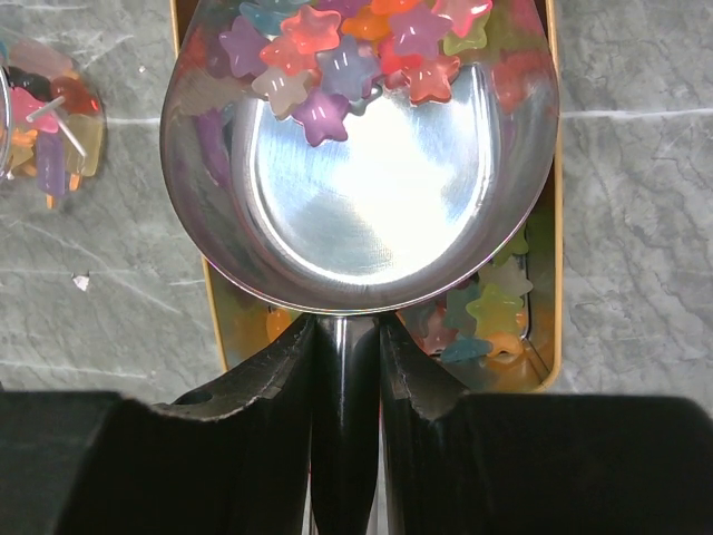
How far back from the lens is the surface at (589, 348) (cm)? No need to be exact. 18 centimetres.
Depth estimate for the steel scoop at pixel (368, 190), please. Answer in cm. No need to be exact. 15 centimetres.
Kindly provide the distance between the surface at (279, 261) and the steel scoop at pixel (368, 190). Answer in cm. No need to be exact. 4 centimetres.
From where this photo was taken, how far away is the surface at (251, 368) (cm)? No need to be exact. 9 centimetres.
